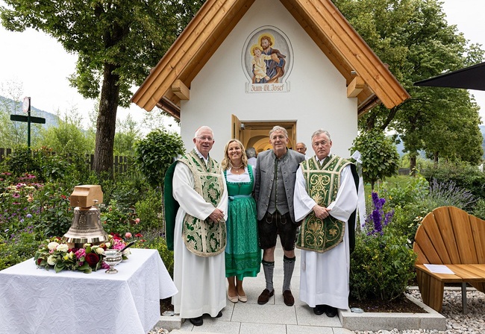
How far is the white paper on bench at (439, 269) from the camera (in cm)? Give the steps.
Opposite edges: (423, 264), (454, 273)
True span ≈ 37.1 cm
Apparent span = √((454 - 423)² + (273 - 264)²) = 32 px
Focal length ≈ 320 px
Depth = focal length · true span / apparent span = 320 · 37.1 / 32 = 371.0 cm
